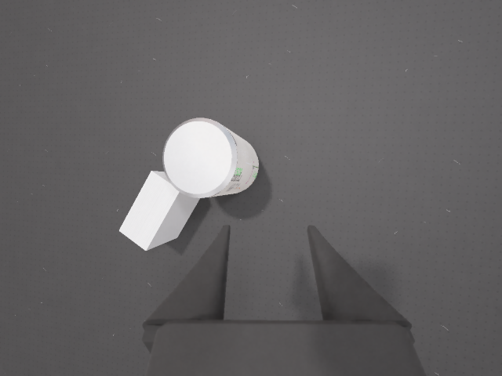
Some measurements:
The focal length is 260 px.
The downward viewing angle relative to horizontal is 77 deg.
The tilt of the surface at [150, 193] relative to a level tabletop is 0 deg.
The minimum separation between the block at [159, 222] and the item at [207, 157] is 1.1cm.
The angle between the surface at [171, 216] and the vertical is 0 deg.
